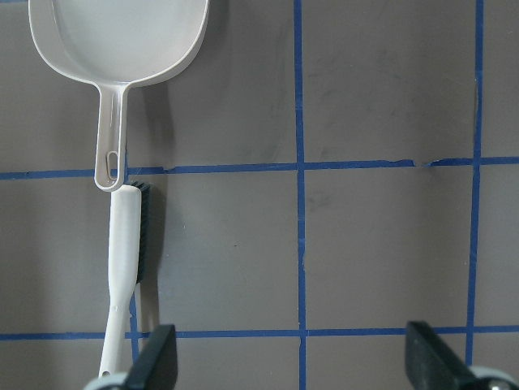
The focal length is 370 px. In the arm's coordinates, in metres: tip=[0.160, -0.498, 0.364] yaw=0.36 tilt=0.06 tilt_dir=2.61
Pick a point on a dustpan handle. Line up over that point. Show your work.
Dustpan handle: at (110, 153)
Going straight down, the gripper lands at: (280, 223)
Gap right in the picture ≈ -0.208 m
Gap up in the picture ≈ 0.098 m
Picture right, in the arm's axes = (cos(yaw), sin(yaw)) = (cos(0.36), sin(0.36)) = (0.936, 0.352)
Picture up, in the arm's axes = (-sin(yaw), cos(yaw)) = (-0.352, 0.936)
Move = gap right * picture right + gap up * picture up = -0.208 * (0.936, 0.352) + 0.098 * (-0.352, 0.936) = (-0.229, 0.019) m
New position = tip + move = (0.160, -0.498) + (-0.229, 0.019) = (-0.069, -0.479) m
Length of the move = sqrt((-0.229)^2 + 0.019^2) = 0.230 m
Lined up to begin with (within 0.02 m)? 0.230 >= 0.02, so no
